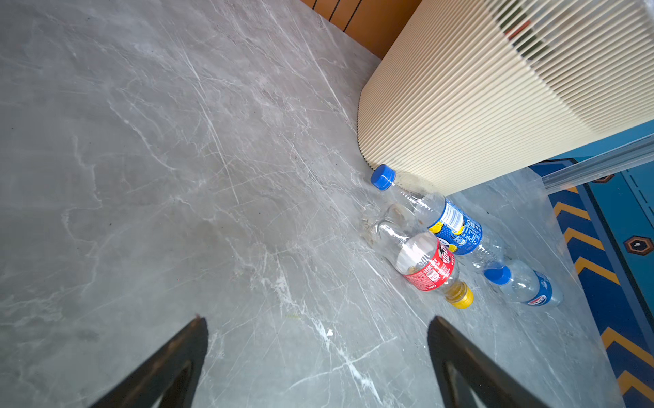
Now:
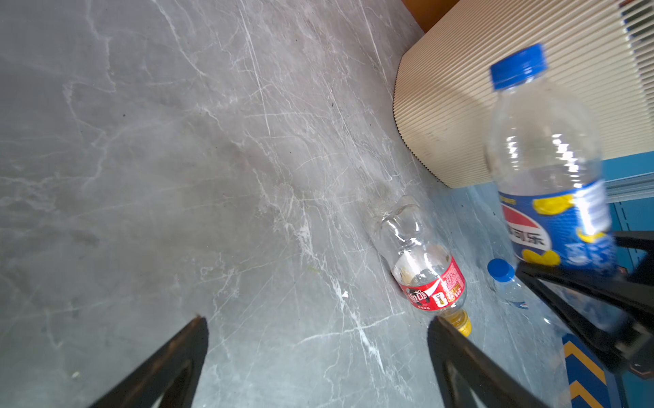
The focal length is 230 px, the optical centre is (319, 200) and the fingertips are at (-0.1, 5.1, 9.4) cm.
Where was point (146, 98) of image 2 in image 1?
[127, 204]
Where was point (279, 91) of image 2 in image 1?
[243, 162]
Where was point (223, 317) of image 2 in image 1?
[212, 379]
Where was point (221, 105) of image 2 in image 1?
[192, 190]
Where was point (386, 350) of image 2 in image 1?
[381, 379]
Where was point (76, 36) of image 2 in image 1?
[67, 171]
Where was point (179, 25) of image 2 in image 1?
[149, 135]
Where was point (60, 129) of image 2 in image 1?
[61, 250]
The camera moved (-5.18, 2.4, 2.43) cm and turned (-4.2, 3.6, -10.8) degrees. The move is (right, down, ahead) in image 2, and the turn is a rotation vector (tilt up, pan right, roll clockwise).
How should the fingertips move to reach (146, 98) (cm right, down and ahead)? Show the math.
Match in image 1: (127, 204)
Lens distortion: small, but non-square pixels can throw off triangulation
Depth by eye ≈ 15.9 cm
Right of the camera ≈ -11.9 cm
Down from the camera ≈ -6.6 cm
Offset = (right, down, depth) − fingertips = (-11.9, -6.6, 15.9) − (-0.1, 5.1, 9.4) = (-11.8, -11.7, 6.5) cm
Between the fingers? no
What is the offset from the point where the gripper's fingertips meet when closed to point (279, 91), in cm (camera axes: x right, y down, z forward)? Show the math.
Match in image 1: (243, 162)
Lens distortion: small
With the camera's turn undone = (243, 162) rotated by (4.2, -3.6, 10.8) degrees = (236, 128)
Shift in x = 236 − 279 = -43 px
Pixels from centre = 236 − 319 = -83 px
Depth = (focal length × move right − pixels from centre × move ahead) / shift = (230 × (-5.18) − (-83) × 2.43) / (-43) = (-1191.4 − (-201.69)) / (-43) = -989.71 / (-43) = 23.0 cm
Right of the camera ≈ -4.0 cm
Down from the camera ≈ -10.1 cm
Offset = (right, down, depth) − fingertips = (-4.0, -10.1, 23.0) − (-0.1, 5.1, 9.4) = (-3.9, -15.2, 13.6) cm
Between the fingers? no
